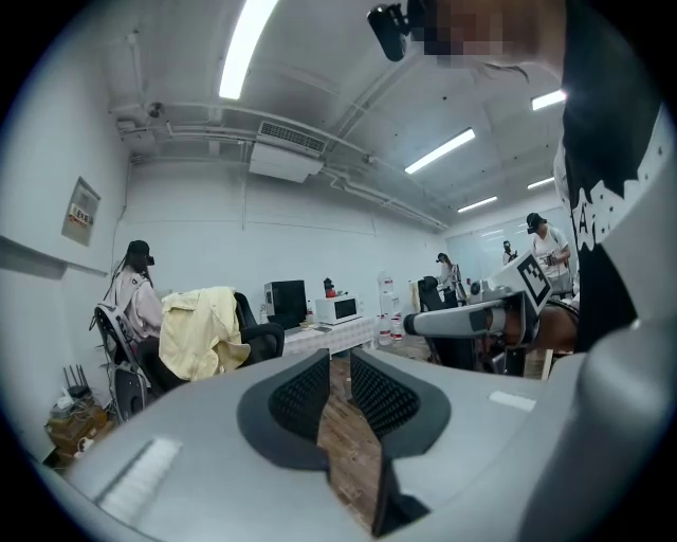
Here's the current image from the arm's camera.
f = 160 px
### Tell me which of the shirt at pixel (207, 329) and pixel (468, 186) sits nearer to the lens.
Options: the shirt at pixel (207, 329) | pixel (468, 186)
the shirt at pixel (207, 329)

### Tell me which of pixel (389, 266) and pixel (319, 202) sits nearer to the lens.
Options: pixel (319, 202) | pixel (389, 266)
pixel (319, 202)

### Tell me which of pixel (368, 262) and pixel (389, 333) sits nearer to the lens.
Options: pixel (368, 262) | pixel (389, 333)
pixel (389, 333)

### Tell me which of pixel (273, 254) and pixel (361, 238) sits nearer to the lens.
Options: pixel (361, 238) | pixel (273, 254)
pixel (273, 254)

### how far is it pixel (368, 262) to the shirt at pixel (207, 329)
Options: 6.11m | 3.07m
3.07m

### Measure how far pixel (361, 238) and pixel (273, 254) are from each other.
Options: 3.95m | 1.81m
1.81m

